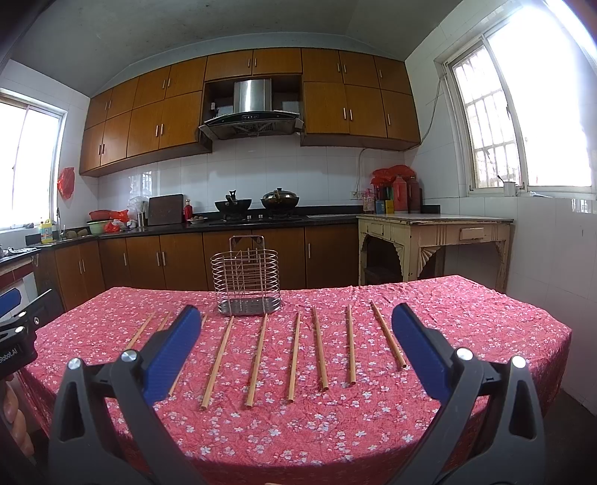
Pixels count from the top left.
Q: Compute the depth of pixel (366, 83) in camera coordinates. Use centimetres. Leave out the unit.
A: 167.7
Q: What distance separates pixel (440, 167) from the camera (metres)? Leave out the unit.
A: 1.584
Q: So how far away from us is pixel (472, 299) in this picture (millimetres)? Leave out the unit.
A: 453
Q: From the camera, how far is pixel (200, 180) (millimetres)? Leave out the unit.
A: 2052
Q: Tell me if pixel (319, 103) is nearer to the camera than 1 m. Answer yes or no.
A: No.
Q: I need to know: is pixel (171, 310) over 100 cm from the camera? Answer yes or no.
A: No.
